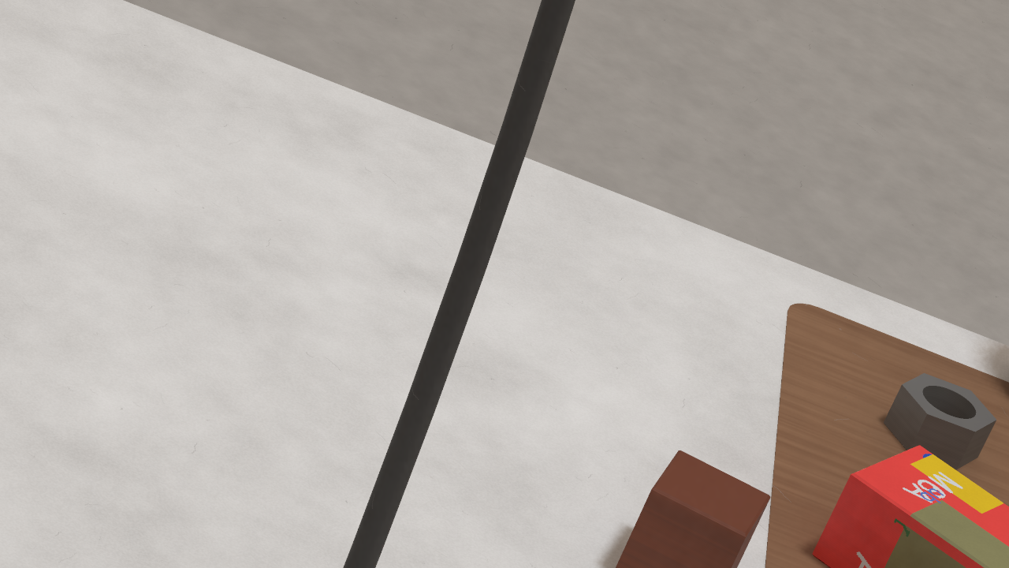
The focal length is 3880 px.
camera range to the nut at pixel [940, 420]	1.38 metres
point [639, 521] depth value	1.23 metres
point [420, 528] depth value	1.21 metres
point [579, 20] vs point [337, 565] depth delta	3.05 metres
